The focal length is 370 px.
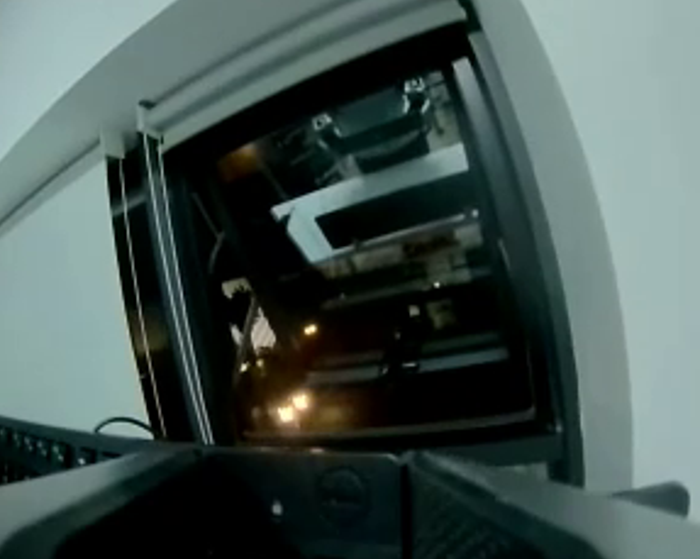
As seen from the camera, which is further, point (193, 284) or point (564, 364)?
point (193, 284)

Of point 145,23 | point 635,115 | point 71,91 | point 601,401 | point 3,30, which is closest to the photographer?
point 635,115

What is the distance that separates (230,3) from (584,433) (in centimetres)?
96.1

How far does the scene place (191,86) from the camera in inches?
27.14

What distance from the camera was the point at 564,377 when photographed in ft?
1.875

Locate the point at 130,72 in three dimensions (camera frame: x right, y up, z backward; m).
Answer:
(-0.440, 0.427, -0.606)

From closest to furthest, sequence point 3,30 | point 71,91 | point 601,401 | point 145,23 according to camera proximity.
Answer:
1. point 601,401
2. point 145,23
3. point 71,91
4. point 3,30

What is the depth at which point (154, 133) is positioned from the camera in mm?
744

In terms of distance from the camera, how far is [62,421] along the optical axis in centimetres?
85.8

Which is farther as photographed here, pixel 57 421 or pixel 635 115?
pixel 57 421

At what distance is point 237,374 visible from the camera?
802 mm

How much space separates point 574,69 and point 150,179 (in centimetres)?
81.5

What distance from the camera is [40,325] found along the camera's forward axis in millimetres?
873

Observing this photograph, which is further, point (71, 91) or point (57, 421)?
point (57, 421)

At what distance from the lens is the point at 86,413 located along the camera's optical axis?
2.673 feet

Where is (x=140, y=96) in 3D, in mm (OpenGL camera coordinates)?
(-465, 415, -691)

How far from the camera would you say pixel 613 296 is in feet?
1.150

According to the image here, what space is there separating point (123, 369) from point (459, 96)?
0.941 m

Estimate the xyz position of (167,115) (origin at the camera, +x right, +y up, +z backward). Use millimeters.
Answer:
(-404, 369, -716)

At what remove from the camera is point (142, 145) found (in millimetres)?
745

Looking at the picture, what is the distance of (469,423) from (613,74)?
2.002 ft

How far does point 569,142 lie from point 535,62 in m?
0.109

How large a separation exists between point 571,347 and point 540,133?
343 mm
